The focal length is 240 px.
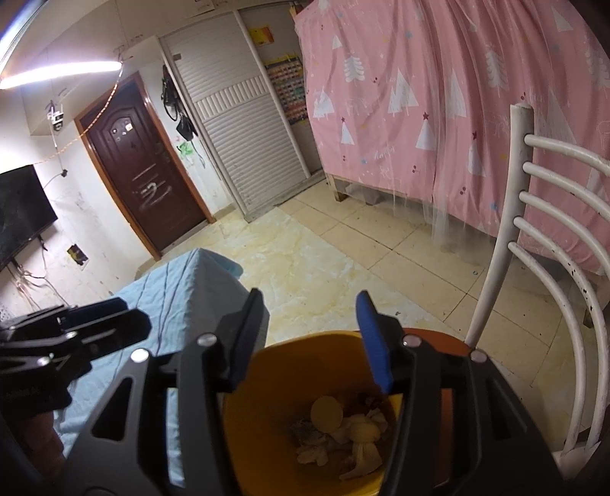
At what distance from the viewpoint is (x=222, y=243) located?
6.700 ft

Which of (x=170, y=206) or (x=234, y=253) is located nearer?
(x=234, y=253)

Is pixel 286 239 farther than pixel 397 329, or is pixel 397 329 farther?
pixel 286 239

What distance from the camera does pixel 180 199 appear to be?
7.744ft

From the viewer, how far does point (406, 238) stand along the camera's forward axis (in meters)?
1.27

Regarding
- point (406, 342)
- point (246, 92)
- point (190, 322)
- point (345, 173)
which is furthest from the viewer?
point (246, 92)

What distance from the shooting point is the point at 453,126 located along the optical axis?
0.75 metres

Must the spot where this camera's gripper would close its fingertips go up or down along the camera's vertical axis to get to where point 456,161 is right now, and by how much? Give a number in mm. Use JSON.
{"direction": "up", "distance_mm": 365}

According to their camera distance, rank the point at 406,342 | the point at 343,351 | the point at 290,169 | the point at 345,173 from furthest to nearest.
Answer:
the point at 290,169
the point at 345,173
the point at 343,351
the point at 406,342

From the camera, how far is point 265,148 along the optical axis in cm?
197.8

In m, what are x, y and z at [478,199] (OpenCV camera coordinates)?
(0.687, -0.166, 0.763)

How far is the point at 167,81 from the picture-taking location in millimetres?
1336

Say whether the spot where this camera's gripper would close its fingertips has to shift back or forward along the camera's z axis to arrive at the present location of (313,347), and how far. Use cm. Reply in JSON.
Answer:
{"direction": "forward", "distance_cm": 15.7}

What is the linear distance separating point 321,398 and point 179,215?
2619 millimetres

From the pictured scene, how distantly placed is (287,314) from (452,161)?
1.07 meters

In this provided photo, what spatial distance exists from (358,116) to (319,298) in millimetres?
1024

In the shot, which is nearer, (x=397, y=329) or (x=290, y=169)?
(x=397, y=329)

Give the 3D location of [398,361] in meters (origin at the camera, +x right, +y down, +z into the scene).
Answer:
(0.031, 0.042, 0.069)

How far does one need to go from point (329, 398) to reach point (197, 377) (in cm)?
38.7

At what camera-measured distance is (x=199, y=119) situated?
160.1cm

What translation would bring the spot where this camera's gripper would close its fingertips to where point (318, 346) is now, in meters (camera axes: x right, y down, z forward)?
(0.012, 0.102, 0.156)

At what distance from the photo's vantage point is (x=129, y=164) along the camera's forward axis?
1.93 m

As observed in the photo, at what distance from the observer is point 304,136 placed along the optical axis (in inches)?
84.46

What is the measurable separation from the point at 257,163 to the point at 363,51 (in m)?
1.35

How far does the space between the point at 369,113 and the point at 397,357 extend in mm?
1316

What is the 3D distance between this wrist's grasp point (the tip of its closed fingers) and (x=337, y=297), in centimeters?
104.3

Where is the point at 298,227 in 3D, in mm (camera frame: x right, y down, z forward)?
(-78, -95, 1780)
